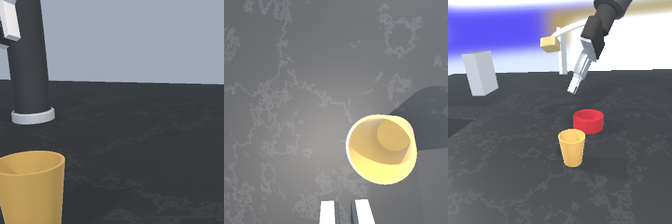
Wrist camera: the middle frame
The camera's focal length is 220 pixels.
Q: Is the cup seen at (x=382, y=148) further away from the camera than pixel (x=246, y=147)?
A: no
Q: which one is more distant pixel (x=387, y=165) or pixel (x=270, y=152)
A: pixel (x=270, y=152)
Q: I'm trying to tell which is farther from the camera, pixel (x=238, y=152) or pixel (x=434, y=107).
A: pixel (x=238, y=152)
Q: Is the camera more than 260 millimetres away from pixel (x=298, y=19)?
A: yes
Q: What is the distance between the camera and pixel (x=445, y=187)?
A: 273 millimetres
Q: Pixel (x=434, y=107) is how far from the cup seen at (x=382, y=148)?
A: 83 millimetres
